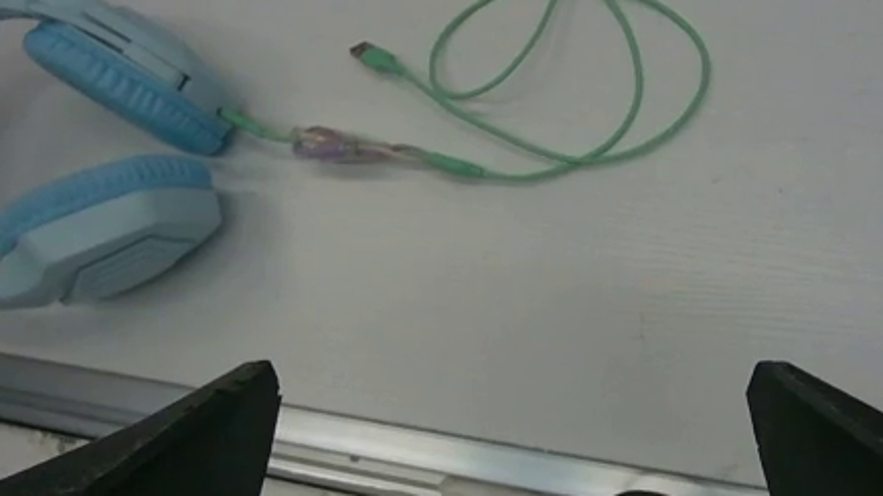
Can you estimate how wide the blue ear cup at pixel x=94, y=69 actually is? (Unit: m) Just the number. 0.027
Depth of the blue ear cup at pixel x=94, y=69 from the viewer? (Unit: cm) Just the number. 41.5
